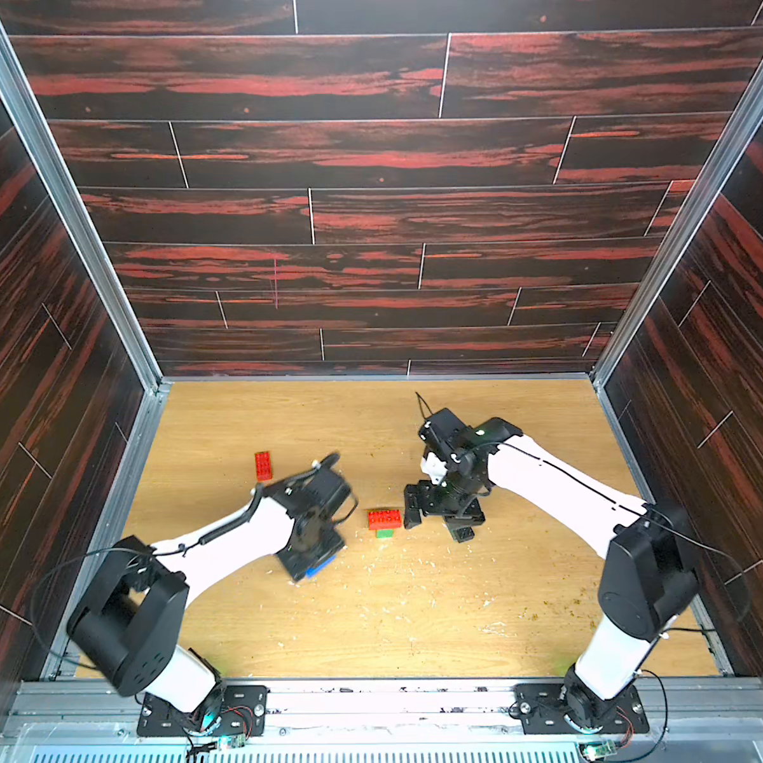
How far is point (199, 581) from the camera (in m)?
0.480
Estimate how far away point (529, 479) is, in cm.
56.5
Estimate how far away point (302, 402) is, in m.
1.174
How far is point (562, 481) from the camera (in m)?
0.539
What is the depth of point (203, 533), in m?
0.519
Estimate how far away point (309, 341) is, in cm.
115.4
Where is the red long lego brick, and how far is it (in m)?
(383, 519), 0.906 m
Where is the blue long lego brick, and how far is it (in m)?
(311, 571), 0.851 m
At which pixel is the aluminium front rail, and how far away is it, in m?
(409, 707), 0.767 m
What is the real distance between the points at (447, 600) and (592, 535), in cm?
42.6
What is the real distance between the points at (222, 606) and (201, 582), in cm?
42.6
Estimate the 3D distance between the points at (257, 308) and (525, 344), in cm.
66.7
